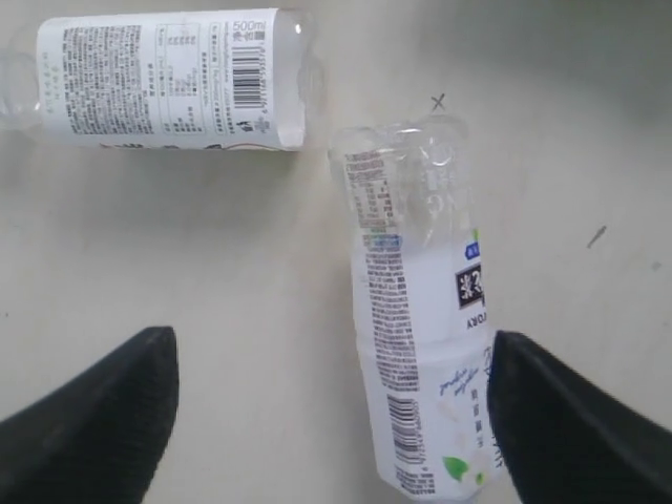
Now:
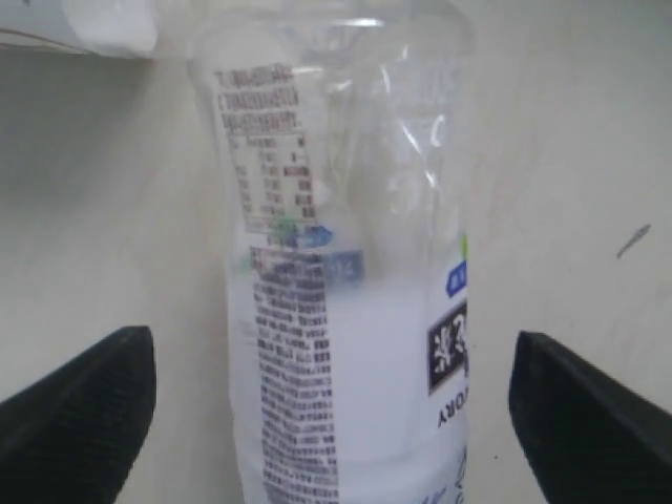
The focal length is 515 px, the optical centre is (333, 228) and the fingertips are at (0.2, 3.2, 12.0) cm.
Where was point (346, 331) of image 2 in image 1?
[413, 272]
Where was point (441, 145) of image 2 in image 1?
[452, 181]
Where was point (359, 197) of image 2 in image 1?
[413, 207]
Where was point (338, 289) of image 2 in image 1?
[407, 251]
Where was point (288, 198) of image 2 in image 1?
[380, 209]
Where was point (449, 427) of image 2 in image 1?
[475, 331]
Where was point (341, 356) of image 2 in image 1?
[411, 285]
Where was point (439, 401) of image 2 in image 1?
[466, 314]
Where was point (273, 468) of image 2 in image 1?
[381, 352]
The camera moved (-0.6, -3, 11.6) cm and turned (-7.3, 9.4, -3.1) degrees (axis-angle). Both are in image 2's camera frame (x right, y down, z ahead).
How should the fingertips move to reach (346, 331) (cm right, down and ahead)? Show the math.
Match in image 1: (413, 272)
Lens distortion: small
With the camera's turn undone = (413, 272) rotated by (7.3, -9.4, 3.1) degrees = (327, 208)
Disparity in y = 208 - 331 = -123 px
Pixels from centre = 208 - 228 = -20 px
Depth = (focal length * move down - pixels from centre * move ahead) / disparity = (515 * (-3) - (-20) * 11.6) / (-123) = (-1545 - (-232)) / (-123) = -1313 / (-123) = 10.7 cm
Right of the camera = (x - centre x) * depth / focal length = (346 - 333) * 10.7 / 515 = 0.3 cm
Down from the camera = (y - centre y) * depth / focal length = (331 - 228) * 10.7 / 515 = 2.1 cm
From the fingertips = (right, down, depth) - fingertips = (0.3, 2.1, 10.7) - (0.2, 3.2, 12.0) = (0.1, -1.1, -1.3) cm
Would closing now pinch that exact spot? maybe
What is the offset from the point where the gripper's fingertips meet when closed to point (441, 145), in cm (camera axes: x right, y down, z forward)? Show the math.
Match in image 1: (452, 181)
Lens distortion: small
With the camera's turn undone = (452, 181) rotated by (7.3, -9.4, 3.1) degrees = (371, 120)
Disparity in x = 371 - 441 = -70 px
Pixels from centre = 371 - 333 = 38 px
Depth = (focal length * move right - pixels from centre * move ahead) / disparity = (515 * (-0.6) - 38 * 11.6) / (-70) = (-309 - 440.8) / (-70) = -749.8 / (-70) = 10.7 cm
Right of the camera = (x - centre x) * depth / focal length = (441 - 333) * 10.7 / 515 = 2.2 cm
Down from the camera = (y - centre y) * depth / focal length = (145 - 228) * 10.7 / 515 = -1.7 cm
From the fingertips = (right, down, depth) - fingertips = (2.2, -1.7, 10.7) - (0.2, 3.2, 12.0) = (2.0, -4.9, -1.3) cm
Would closing now pinch that exact spot? no
